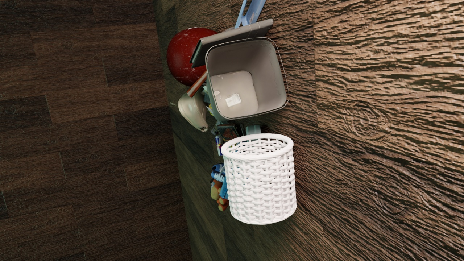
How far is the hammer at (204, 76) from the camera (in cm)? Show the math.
Edge pixels: (232, 27), (189, 96)
Physical size across the line of sight ≈ 27.2 cm
Size in the image = sqrt((232 - 189)^2 + (96 - 27)^2) = 81 px
Focal length ≈ 330 px
Distance from the camera = focal length * physical size / size in the image = 330 * 27.2 / 81 = 110.8 cm
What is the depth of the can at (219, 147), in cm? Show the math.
Edge pixels: (218, 135), (221, 156)
Physical size across the line of sight ≈ 9.8 cm
Size in the image = sqrt((221 - 218)^2 + (156 - 135)^2) = 21 px
Distance from the camera = focal length * physical size / size in the image = 330 * 9.8 / 21 = 154.0 cm
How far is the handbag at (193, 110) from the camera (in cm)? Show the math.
Edge pixels: (197, 90), (206, 131)
Physical size across the line of sight ≈ 19.1 cm
Size in the image = sqrt((206 - 197)^2 + (131 - 90)^2) = 42 px
Distance from the camera = focal length * physical size / size in the image = 330 * 19.1 / 42 = 150.1 cm
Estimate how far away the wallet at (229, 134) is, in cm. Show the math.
Edge pixels: (220, 134), (240, 126)
Physical size across the line of sight ≈ 8.3 cm
Size in the image = sqrt((240 - 220)^2 + (134 - 126)^2) = 22 px
Distance from the camera = focal length * physical size / size in the image = 330 * 8.3 / 22 = 124.5 cm
